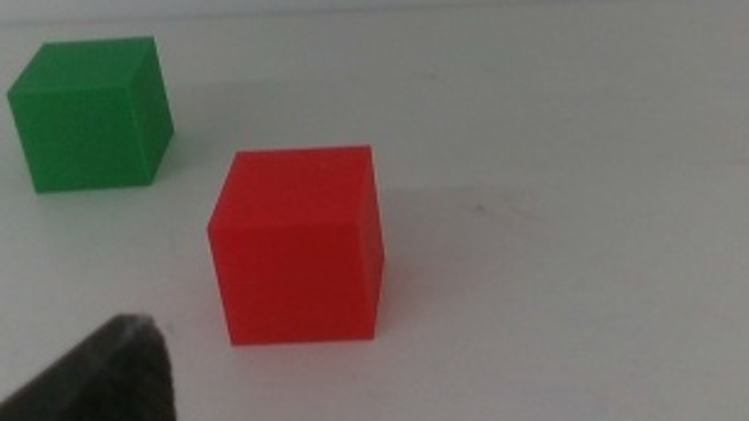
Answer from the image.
<question>If a wiper moved rightward across the whole photo, which would it pass later, the small matte red cube at (297, 248) or the green cube at (94, 113)?</question>
<answer>The small matte red cube</answer>
<question>If a robot sorting these two by position mixed up its rule and ordered them right-to-left instead of left-to-right, which comes first, the small matte red cube at (297, 248) or the green cube at (94, 113)?</question>
<answer>The small matte red cube</answer>
